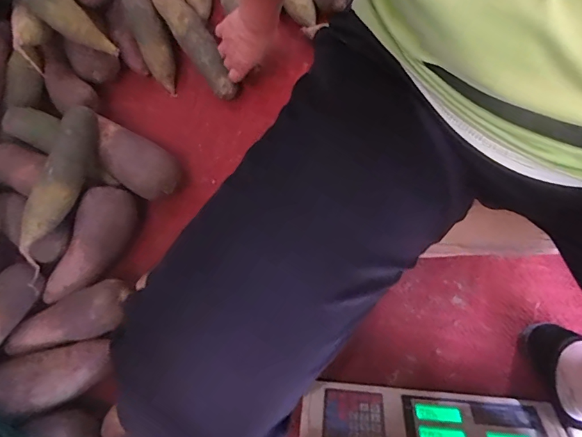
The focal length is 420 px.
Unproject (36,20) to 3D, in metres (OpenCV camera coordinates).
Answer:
(-0.383, -0.299, 0.650)

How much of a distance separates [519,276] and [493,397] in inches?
7.16

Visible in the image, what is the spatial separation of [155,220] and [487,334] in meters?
0.53

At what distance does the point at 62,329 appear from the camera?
1.888ft

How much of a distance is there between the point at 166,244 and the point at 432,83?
0.47m

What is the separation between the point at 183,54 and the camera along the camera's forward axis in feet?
2.39

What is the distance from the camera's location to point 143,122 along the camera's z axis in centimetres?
71.7

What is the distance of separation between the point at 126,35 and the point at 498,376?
786 millimetres

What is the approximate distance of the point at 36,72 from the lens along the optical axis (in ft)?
2.28

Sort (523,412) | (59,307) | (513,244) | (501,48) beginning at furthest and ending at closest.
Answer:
(59,307) → (523,412) → (513,244) → (501,48)

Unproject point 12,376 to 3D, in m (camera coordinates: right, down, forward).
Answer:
(-0.355, 0.202, 0.554)

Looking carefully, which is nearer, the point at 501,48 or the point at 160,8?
the point at 501,48

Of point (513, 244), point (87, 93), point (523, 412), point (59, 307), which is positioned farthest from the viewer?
point (87, 93)

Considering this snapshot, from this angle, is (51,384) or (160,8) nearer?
(51,384)

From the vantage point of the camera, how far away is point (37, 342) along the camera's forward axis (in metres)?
0.57

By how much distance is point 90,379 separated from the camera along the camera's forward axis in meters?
0.57

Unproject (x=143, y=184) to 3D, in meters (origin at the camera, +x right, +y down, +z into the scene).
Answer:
(-0.218, -0.051, 0.631)

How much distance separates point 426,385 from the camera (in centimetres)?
58.3

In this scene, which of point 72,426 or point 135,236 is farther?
point 135,236

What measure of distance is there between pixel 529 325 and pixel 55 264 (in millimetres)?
706

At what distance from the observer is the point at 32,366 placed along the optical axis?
1.845 feet

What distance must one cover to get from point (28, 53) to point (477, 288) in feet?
2.54

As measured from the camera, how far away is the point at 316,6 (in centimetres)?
73.1
